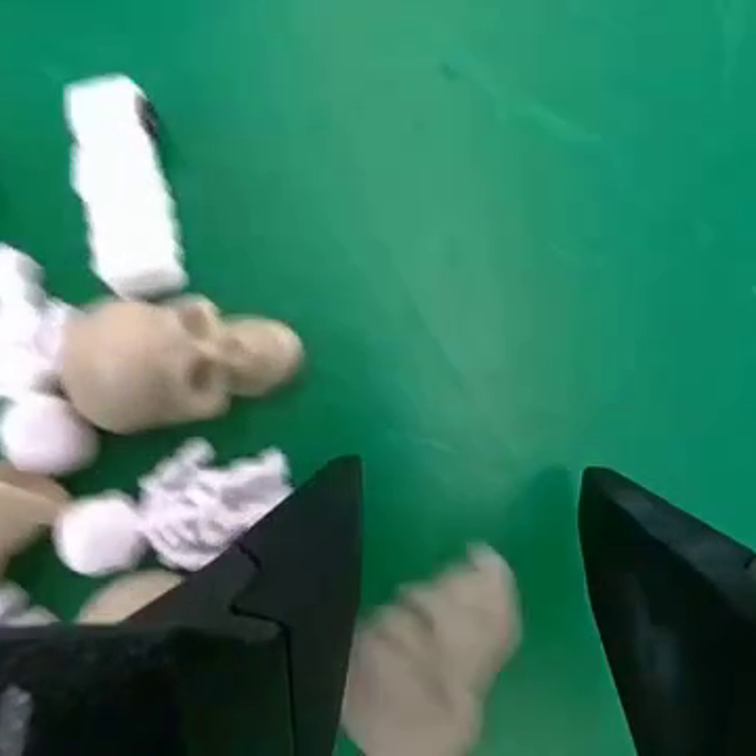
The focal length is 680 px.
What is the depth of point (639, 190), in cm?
12.0
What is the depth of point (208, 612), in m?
0.061
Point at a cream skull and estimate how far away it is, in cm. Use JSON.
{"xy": [175, 362], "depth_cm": 9.6}
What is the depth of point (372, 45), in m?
0.119
